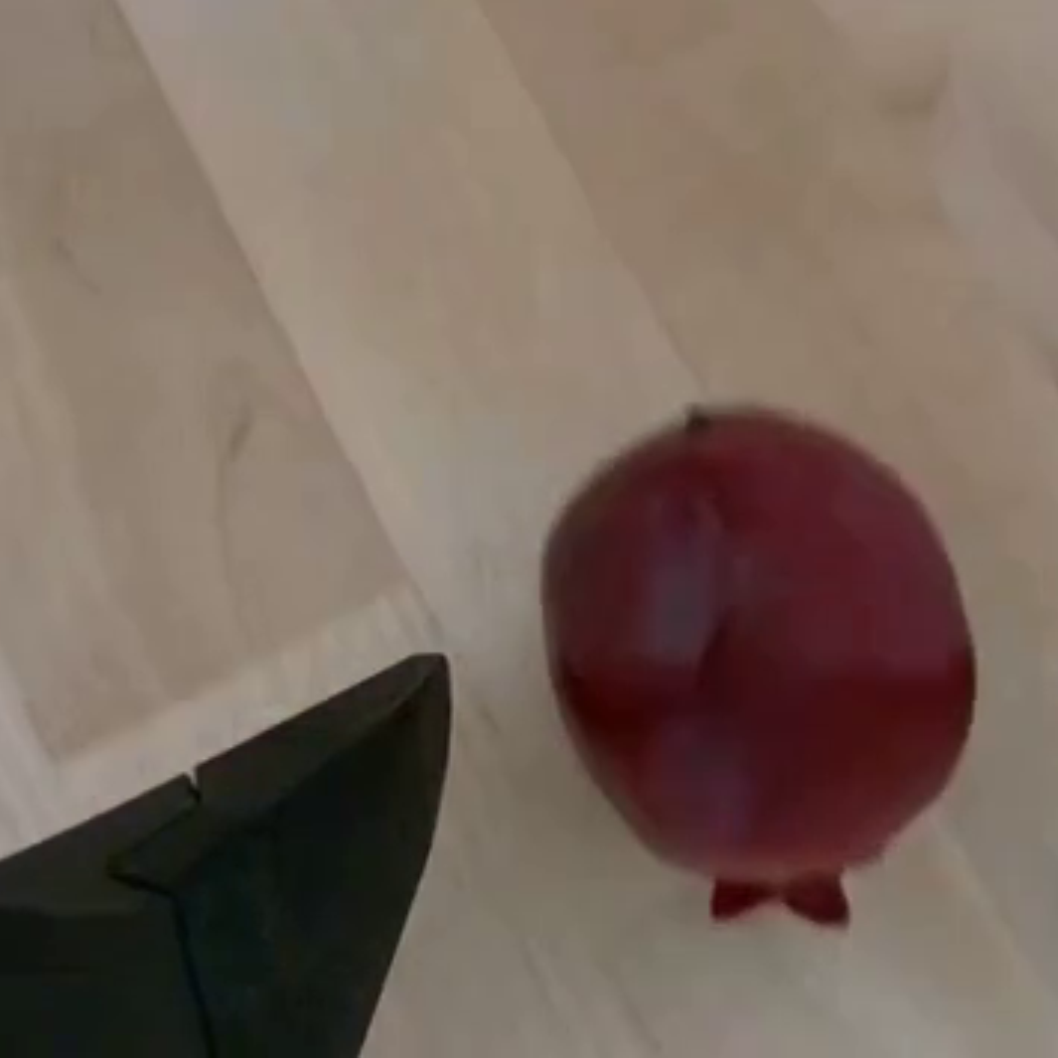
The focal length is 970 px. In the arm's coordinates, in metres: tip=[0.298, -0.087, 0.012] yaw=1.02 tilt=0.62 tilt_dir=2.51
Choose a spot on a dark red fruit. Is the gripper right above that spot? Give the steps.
Dark red fruit: at (752, 591)
Going straight down, the gripper lands at: (759, 692)
Error right in the image ≈ -0.004 m
Error up in the image ≈ 0.007 m
Image right, in the arm's axes = (cos(yaw), sin(yaw)) = (cos(1.02), sin(1.02)) = (0.523, 0.852)
Image up, in the arm's axes = (-sin(yaw), cos(yaw)) = (-0.852, 0.523)
Move = error right * image right + error up * image up = -0.004 * (0.523, 0.852) + 0.007 * (-0.852, 0.523) = (-0.008, 0.000) m
Target = tip + move = (0.298, -0.087) + (-0.008, 0.000) = (0.290, -0.087) m
Length of the move = sqrt((-0.008)^2 + 0.000^2) = 0.008 m
Lined up (within 0.02 m)? 0.008 < 0.02, so yes
